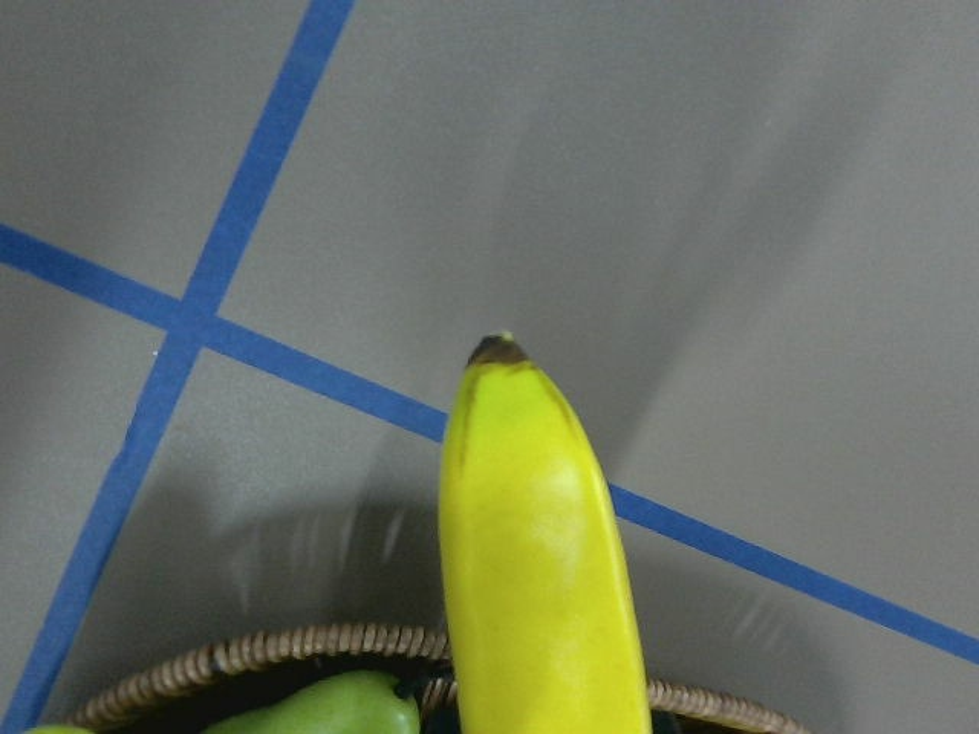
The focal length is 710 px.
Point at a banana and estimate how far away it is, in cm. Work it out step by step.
Pixel: (536, 577)
Opposite edges: (440, 552), (615, 528)
Span in the image = sqrt((615 - 440)^2 + (552 - 528)^2) = 177 px
Actual span ≈ 3.3 cm
Distance = focal length * actual span / span in the image = 710 * 3.3 / 177 = 13.2 cm
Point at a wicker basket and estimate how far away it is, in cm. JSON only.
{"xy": [188, 676], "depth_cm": 18.7}
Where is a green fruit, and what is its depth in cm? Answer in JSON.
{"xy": [355, 702], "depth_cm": 19.8}
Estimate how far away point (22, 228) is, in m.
0.190
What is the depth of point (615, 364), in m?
0.231
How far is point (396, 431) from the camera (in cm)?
22.3
